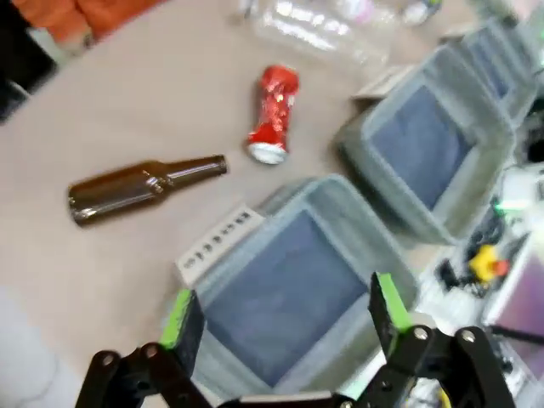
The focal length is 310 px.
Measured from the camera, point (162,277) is 37 cm away.
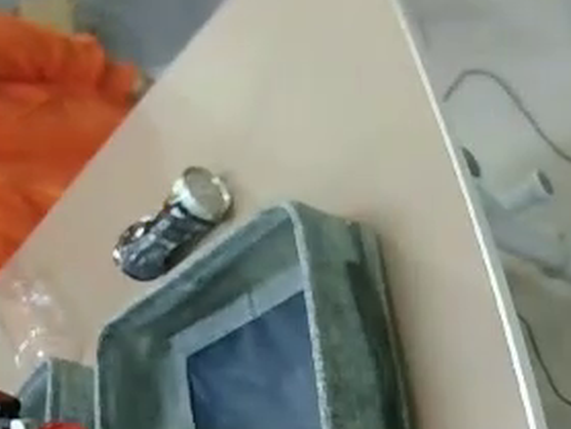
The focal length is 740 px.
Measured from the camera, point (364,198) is 57 cm away.
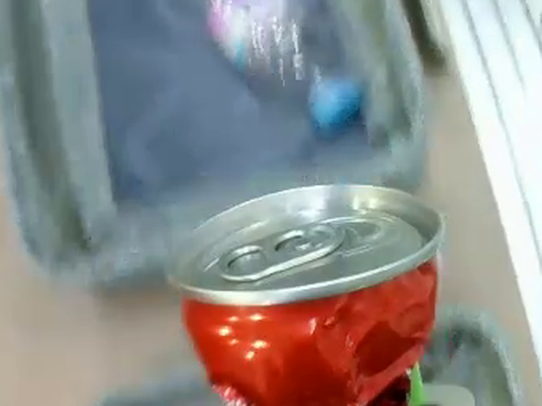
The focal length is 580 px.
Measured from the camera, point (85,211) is 36 cm away.
